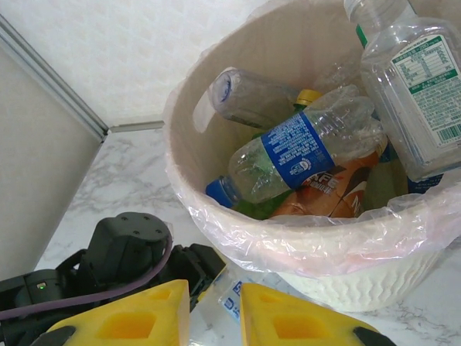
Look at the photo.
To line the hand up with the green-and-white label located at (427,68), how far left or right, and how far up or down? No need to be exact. Right: 14 cm and up: 6 cm
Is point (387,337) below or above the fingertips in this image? Below
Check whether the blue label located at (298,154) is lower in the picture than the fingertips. No
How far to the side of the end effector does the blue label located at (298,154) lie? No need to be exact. Right: 7 cm
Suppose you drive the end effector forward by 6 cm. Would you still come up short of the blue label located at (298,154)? Yes
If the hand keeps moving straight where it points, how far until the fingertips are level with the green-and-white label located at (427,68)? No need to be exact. 14 cm
